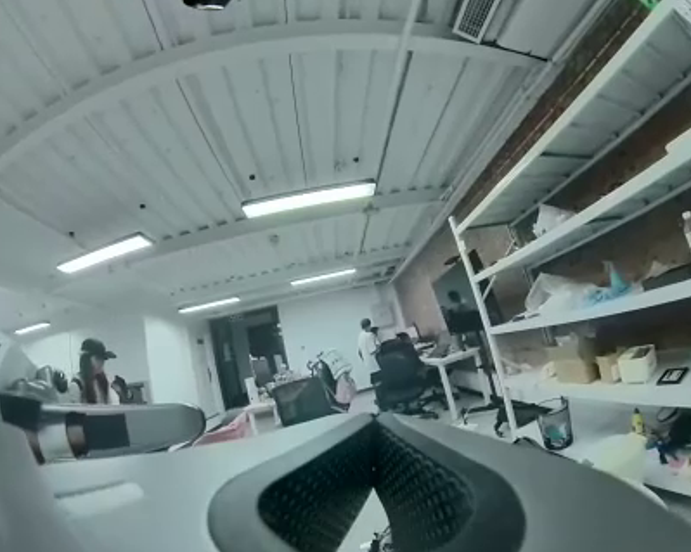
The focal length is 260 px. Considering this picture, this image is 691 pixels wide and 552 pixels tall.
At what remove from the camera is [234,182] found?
2.282m

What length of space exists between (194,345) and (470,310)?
18.277 ft

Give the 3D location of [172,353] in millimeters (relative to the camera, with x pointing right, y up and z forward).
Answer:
(-3295, -1426, 4414)

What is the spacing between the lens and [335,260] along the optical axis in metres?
4.753

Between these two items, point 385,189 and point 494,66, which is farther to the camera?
point 385,189

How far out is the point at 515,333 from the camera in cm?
218.9

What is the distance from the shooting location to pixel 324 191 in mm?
2107

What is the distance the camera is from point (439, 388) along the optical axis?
334.7 cm

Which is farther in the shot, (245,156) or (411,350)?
(411,350)

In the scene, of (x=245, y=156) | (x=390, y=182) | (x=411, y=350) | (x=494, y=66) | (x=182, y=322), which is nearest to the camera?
(x=494, y=66)

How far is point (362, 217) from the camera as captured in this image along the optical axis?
353.4 centimetres

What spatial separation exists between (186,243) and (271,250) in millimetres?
1310

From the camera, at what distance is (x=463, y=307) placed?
2399 mm

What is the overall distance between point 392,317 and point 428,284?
168.1cm

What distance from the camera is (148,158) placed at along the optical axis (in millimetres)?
1738

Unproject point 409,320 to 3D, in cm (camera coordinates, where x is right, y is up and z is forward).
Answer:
(133.0, -94.2, 526.9)

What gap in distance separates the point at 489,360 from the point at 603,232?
172.9cm

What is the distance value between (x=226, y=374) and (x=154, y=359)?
181.3 cm

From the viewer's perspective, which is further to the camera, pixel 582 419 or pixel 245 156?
pixel 245 156

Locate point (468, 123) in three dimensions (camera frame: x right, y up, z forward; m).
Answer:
(1.095, 1.421, 2.055)

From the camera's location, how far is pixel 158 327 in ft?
13.802

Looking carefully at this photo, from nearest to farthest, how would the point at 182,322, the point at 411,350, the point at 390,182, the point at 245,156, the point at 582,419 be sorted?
the point at 582,419, the point at 245,156, the point at 390,182, the point at 411,350, the point at 182,322

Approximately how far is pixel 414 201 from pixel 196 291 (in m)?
4.128
